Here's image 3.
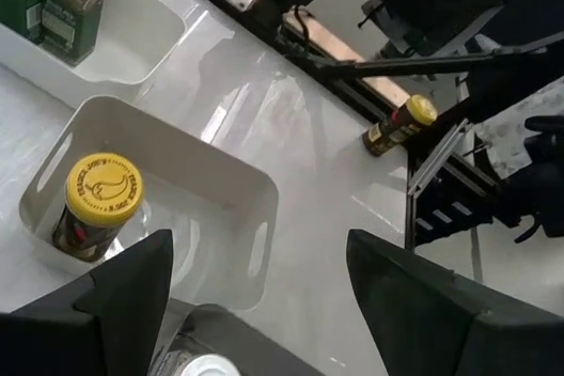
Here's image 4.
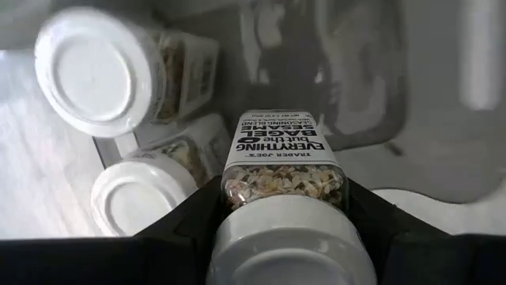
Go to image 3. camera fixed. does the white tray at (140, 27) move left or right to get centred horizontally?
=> right
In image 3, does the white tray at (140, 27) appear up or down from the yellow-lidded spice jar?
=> up
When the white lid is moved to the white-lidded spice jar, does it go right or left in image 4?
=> right
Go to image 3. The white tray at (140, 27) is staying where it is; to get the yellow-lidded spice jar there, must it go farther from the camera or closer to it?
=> farther
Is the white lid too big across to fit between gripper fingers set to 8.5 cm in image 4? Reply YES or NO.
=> NO
